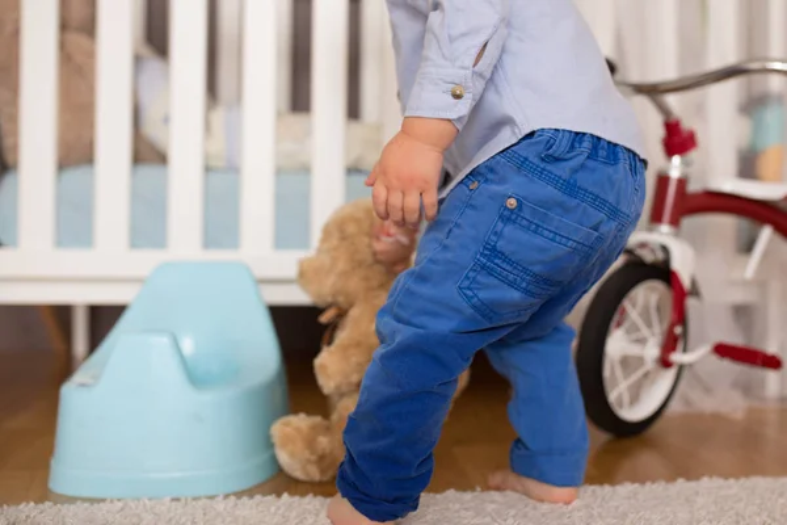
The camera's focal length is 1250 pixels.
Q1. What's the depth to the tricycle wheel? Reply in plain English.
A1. The tricycle wheel appears at a camera distance of 1.63 meters.

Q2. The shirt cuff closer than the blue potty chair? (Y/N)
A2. Y

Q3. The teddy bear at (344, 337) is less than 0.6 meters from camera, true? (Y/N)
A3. N

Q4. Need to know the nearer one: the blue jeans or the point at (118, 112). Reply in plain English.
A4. Comparing how far the blue jeans and the point at (118, 112) are from the camera, the nearer is the blue jeans.

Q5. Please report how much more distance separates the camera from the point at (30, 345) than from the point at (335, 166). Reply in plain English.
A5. Measured from the camera, the point at (30, 345) sits behind the point at (335, 166) by 0.50 meters.

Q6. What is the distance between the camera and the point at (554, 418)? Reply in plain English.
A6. The scene depth at the point at (554, 418) is 1.32 meters.

